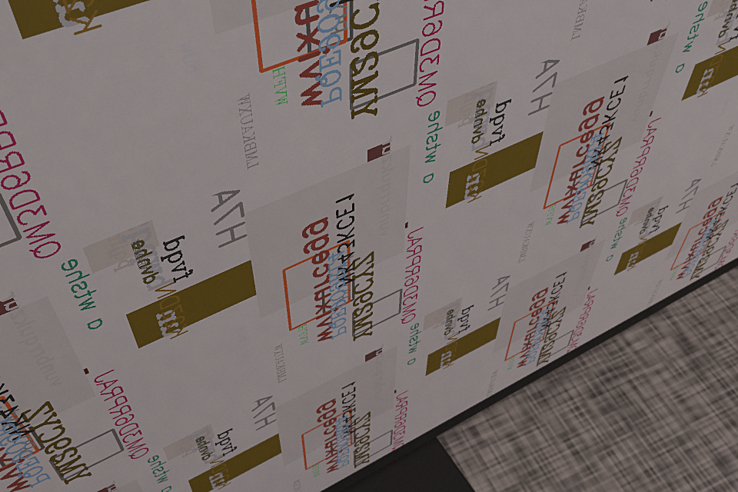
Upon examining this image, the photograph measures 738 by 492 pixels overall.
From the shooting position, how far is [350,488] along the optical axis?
0.44 meters

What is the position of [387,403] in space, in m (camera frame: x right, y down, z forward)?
(0.007, 0.056, 0.292)

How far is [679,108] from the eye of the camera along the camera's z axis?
25.7 cm

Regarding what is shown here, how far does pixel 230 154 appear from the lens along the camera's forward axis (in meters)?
0.17

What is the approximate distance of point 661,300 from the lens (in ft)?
1.23

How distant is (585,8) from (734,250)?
22.3cm

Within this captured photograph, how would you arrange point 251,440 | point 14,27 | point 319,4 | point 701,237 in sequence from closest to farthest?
point 14,27 → point 319,4 → point 251,440 → point 701,237

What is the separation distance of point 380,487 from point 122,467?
234 millimetres

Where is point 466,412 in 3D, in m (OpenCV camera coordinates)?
(0.040, 0.068, 0.339)

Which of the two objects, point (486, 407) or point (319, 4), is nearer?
point (319, 4)

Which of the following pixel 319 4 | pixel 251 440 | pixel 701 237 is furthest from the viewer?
pixel 701 237

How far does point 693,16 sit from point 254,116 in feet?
0.43

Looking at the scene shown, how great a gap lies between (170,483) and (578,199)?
153 millimetres

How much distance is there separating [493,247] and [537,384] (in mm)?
259

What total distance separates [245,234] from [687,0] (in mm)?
132

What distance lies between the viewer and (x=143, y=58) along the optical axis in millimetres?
142

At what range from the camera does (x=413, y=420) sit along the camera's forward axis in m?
0.31

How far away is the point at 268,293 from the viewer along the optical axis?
0.21 meters

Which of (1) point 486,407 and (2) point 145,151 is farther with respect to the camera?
(1) point 486,407

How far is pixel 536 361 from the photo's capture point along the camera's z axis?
34.1cm

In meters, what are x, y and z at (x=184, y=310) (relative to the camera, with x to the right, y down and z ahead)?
(-0.043, 0.015, 0.195)

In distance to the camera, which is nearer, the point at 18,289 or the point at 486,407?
the point at 18,289

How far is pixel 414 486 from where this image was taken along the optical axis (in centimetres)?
44.0
